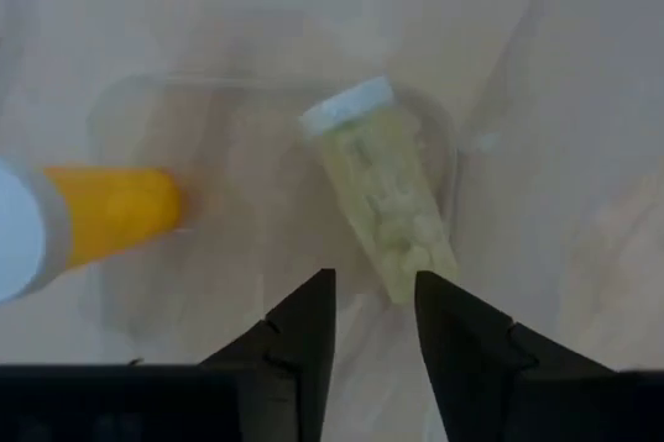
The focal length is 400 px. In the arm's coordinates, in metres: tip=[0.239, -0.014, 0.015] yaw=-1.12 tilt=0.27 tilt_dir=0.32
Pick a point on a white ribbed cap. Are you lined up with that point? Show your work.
White ribbed cap: at (9, 224)
Going straight down, the gripper lands at: (373, 275)
Gap right in the image ≈ -0.067 m
Gap up in the image ≈ 0.022 m
Image right, in the arm's axes = (cos(yaw), sin(yaw)) = (cos(-1.12), sin(-1.12)) = (0.436, -0.900)
Image up, in the arm's axes = (-sin(yaw), cos(yaw)) = (0.900, 0.436)
Move = gap right × image right + gap up × image up = -0.067 × (0.436, -0.900) + 0.022 × (0.900, 0.436) = (-0.009, 0.070) m
Target = tip + move = (0.239, -0.014) + (-0.009, 0.070) = (0.230, 0.056) m
Distance to move = √((-0.009)² + 0.070²) = 0.071 m
Lined up (within 0.02 m)? 0.071 ≥ 0.02, so no
